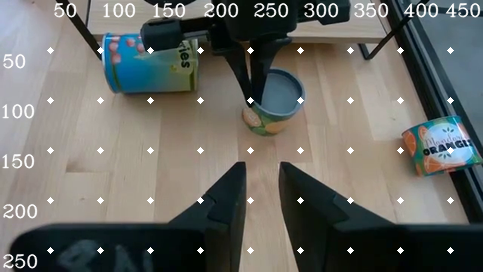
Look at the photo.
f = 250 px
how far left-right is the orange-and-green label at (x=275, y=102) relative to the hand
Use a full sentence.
To line the gripper up with the orange-and-green label at (x=275, y=102), it needs to move 2.6 cm right.

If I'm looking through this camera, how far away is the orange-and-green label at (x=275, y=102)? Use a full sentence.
The camera depth at the orange-and-green label at (x=275, y=102) is 27.5 cm.

